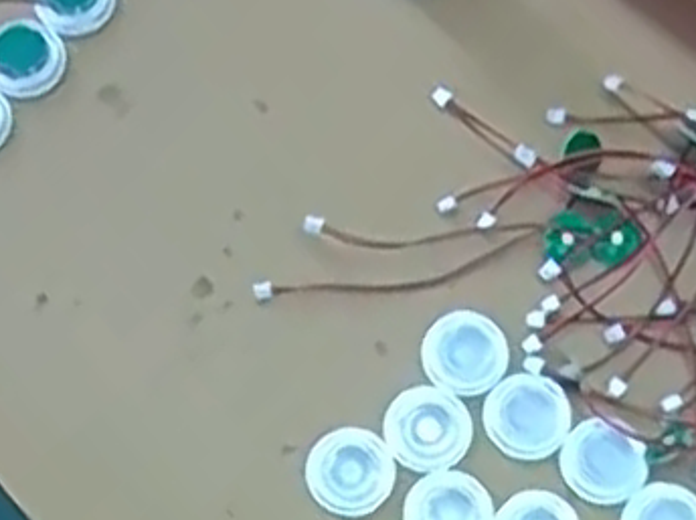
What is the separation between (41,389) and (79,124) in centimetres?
7.6

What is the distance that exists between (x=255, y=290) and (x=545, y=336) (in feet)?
0.26

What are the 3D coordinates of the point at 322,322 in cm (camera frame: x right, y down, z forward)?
(-0.7, 1.7, 36.3)

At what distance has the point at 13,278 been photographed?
0.36 meters

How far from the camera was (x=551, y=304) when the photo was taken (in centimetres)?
36.0

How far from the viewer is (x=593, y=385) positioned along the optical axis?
352 mm

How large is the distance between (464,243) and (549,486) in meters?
0.07

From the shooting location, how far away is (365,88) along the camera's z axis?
385 mm

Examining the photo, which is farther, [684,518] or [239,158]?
[239,158]

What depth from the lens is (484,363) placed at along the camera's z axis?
35.4 cm

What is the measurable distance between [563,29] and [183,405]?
5.98 inches

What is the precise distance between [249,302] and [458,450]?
70mm

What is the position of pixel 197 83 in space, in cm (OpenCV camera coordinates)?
(-4.3, -4.9, 38.3)

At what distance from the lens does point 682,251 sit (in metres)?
0.36

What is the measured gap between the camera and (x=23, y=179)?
0.38 metres

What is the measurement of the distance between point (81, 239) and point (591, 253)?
5.50 inches

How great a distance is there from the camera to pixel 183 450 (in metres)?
0.35

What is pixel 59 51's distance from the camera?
0.39m

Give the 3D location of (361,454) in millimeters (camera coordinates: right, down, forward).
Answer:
(3, 51, 347)
